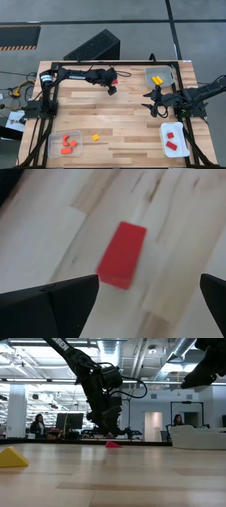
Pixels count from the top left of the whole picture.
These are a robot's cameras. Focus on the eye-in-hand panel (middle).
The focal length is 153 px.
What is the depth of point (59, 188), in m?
0.17
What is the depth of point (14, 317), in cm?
4.2
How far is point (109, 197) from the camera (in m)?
0.16
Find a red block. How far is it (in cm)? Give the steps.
Position in the image: (121, 253)
Endpoints: (111, 284), (130, 223)
Apparent span = √((130 − 111)² + (284 − 223)²) = 64 px
Real span ≈ 6.1 cm
Distance = focal length × real span ÷ apparent span = 153 × 6.1 ÷ 64 = 14.6 cm
